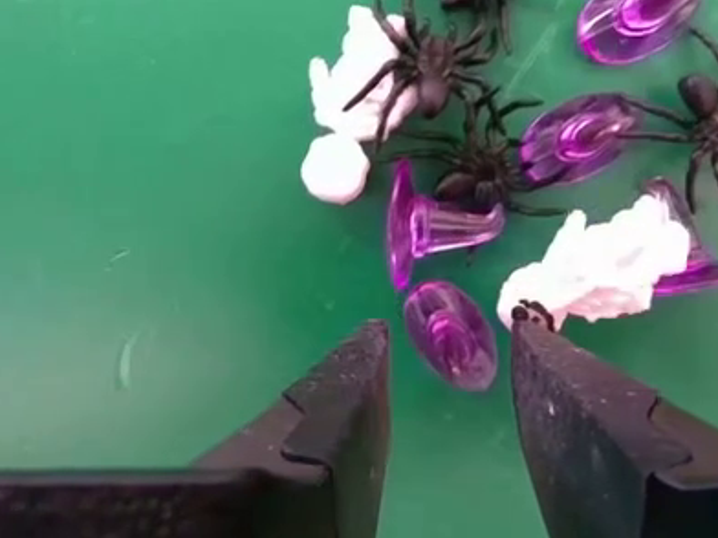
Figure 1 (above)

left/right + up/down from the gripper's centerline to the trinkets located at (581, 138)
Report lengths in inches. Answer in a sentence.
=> Slide 0.9 inches to the right and 1.4 inches up.
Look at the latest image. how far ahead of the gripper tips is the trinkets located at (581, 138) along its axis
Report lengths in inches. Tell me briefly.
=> 0.6 inches more.
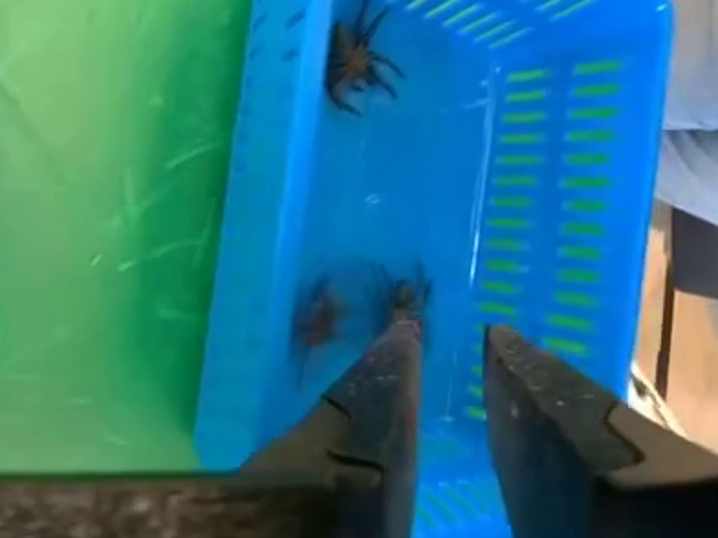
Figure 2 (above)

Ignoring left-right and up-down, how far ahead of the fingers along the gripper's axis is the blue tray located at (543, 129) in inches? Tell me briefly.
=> Approx. 3.3 inches.
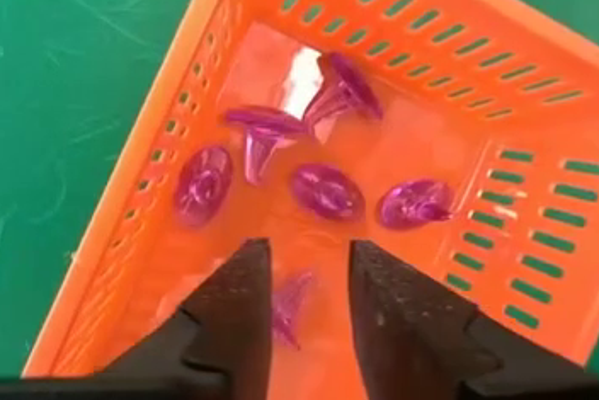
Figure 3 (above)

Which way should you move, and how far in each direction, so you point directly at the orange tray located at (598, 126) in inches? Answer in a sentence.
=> Jog 2.9 inches to the right and 0.7 inches up.
